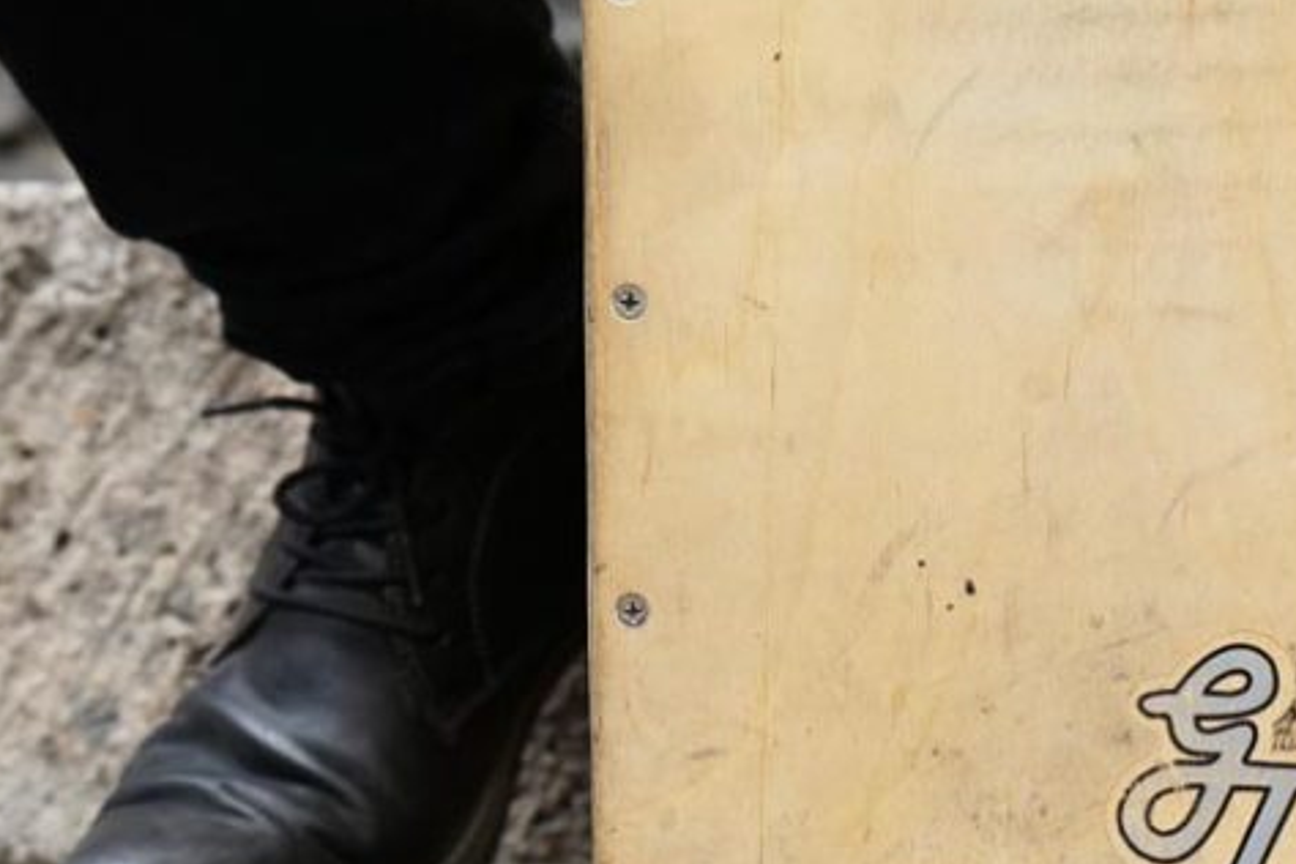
1. What is the depth value of the spot at pixel [870, 657]? Roughly is fine. Tell me briefly.
Maybe 42 in.
2. Could you figure out which of the boot laces and the logo decal on wood is farther away? Tell me briefly.
The boot laces lies farther out.
3. Which object, the spot at pixel [69, 247] or the spot at pixel [827, 742], has more distance to the camera? Tell me briefly.
The spot at pixel [69, 247] is further.
